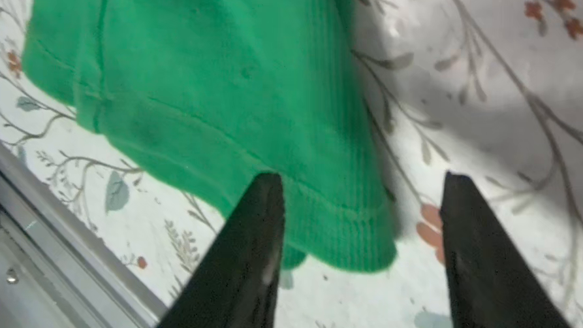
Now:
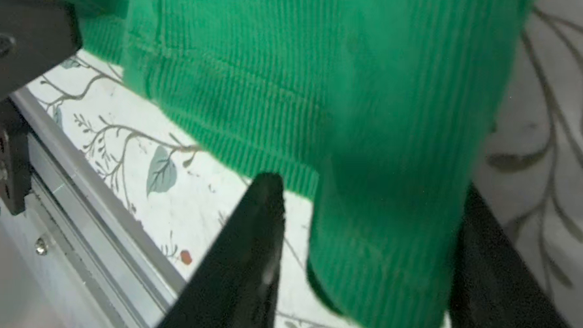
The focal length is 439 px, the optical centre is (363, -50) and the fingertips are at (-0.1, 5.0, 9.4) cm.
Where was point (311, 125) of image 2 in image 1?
[211, 143]
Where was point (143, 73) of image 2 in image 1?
[92, 113]
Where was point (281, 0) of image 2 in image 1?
[186, 52]
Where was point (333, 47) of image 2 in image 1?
[227, 82]
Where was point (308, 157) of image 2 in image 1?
[215, 168]
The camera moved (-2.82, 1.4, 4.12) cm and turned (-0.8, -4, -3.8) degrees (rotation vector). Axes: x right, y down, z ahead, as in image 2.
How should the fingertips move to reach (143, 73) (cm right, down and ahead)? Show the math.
Same point in image 1: (92, 113)
Lens distortion: small
Corrected for the turn = (92, 113) rotated by (0.8, 4, 3.8) degrees = (124, 83)
Disparity in x = 124 − 143 = -19 px
Pixels from centre = 124 − 363 = -239 px
Depth = (focal length × move right − pixels from centre × move ahead) ÷ disparity = (439 × (-2.82) − (-239) × 4.12) ÷ (-19) = (-1237.98 − (-984.68)) ÷ (-19) = -253.3 ÷ (-19) = 13.3 cm
Right of the camera ≈ -6.7 cm
Down from the camera ≈ 3.5 cm
From the fingertips = (right, down, depth) − fingertips = (-6.7, 3.5, 13.3) − (-0.1, 5.0, 9.4) = (-6.6, -1.5, 3.9) cm
Would closing now pinch that exact spot? no
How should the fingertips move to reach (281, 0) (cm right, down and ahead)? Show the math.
Same point in image 1: (186, 52)
Lens distortion: small
Corrected for the turn = (186, 52) rotated by (0.8, 4, 3.8) degrees = (215, 32)
Disparity in x = 215 − 281 = -66 px
Pixels from centre = 215 − 363 = -148 px
Depth = (focal length × move right − pixels from centre × move ahead) ÷ disparity = (439 × (-2.82) − (-148) × 4.12) ÷ (-66) = (-1237.98 − (-609.76)) ÷ (-66) = -628.22 ÷ (-66) = 9.5 cm
Right of the camera = (x − centre x) × depth ÷ focal length = (281 − 363) × 9.5 ÷ 439 = -1.8 cm
Down from the camera = (y − centre y) × depth ÷ focal length = (0 − (-50)) × 9.5 ÷ 439 = 1.1 cm
From the fingertips = (right, down, depth) − fingertips = (-1.8, 1.1, 9.5) − (-0.1, 5.0, 9.4) = (-1.7, -3.9, 0.1) cm
Would closing now pinch that exact spot? no
